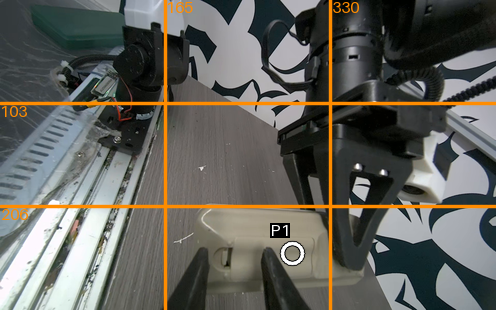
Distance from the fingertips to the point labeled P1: 0.035 m.
